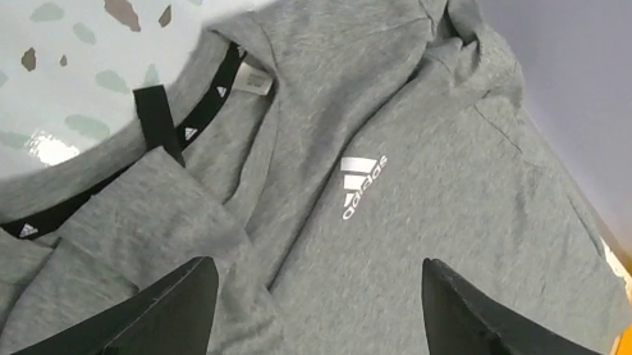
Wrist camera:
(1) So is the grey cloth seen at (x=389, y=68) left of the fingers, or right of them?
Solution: Should be right.
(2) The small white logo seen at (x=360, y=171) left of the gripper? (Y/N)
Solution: N.
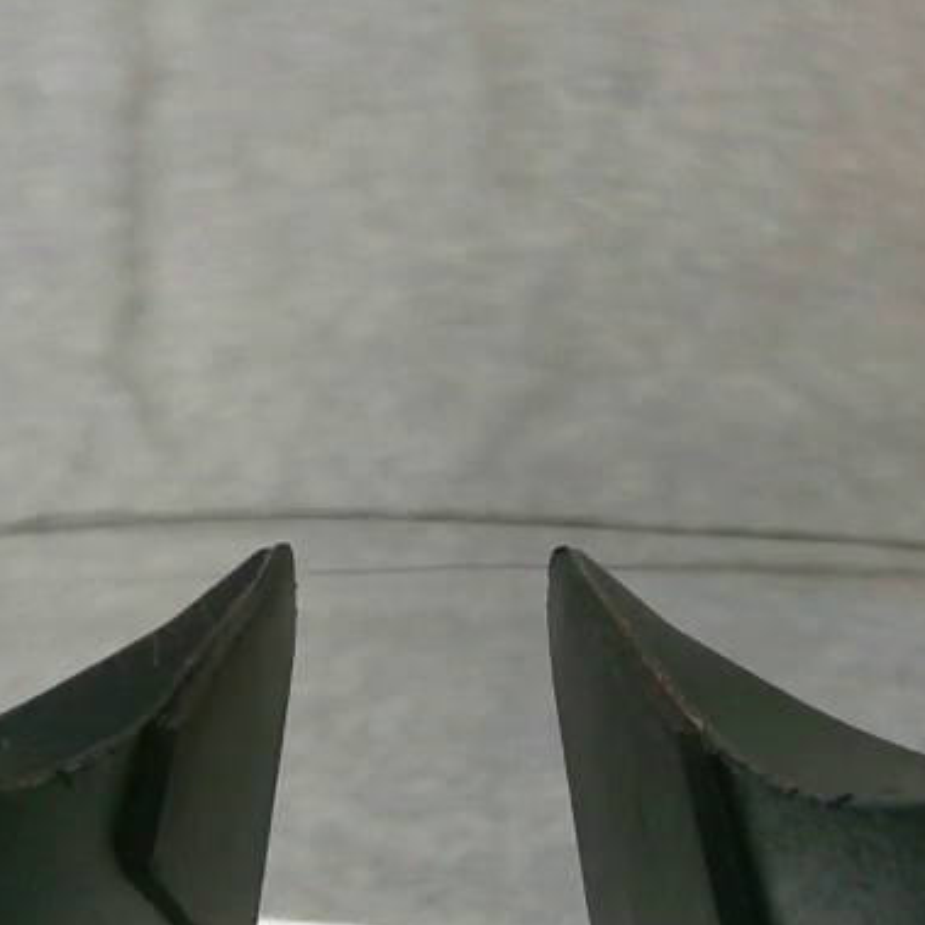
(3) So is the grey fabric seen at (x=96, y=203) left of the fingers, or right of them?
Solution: Should be left.
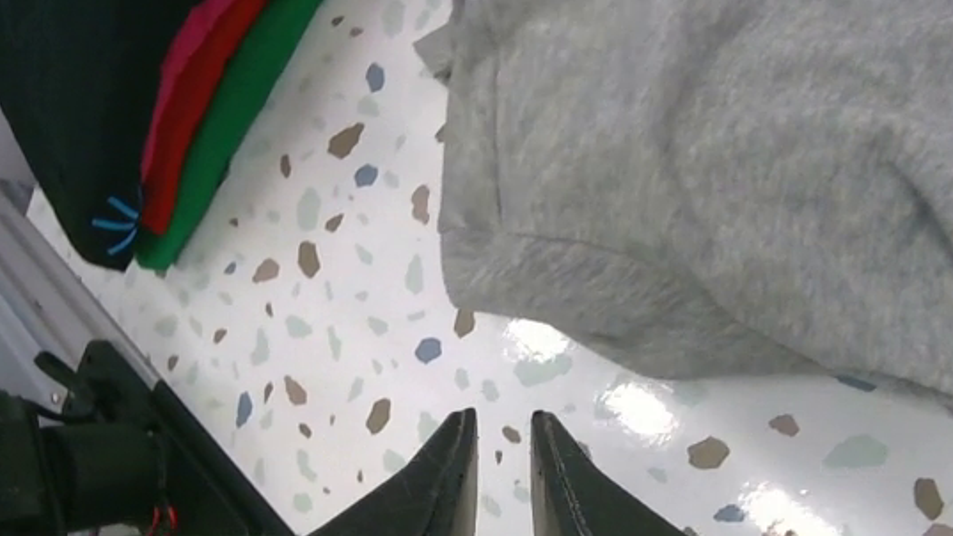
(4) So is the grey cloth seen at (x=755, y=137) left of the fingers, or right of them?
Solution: Should be right.
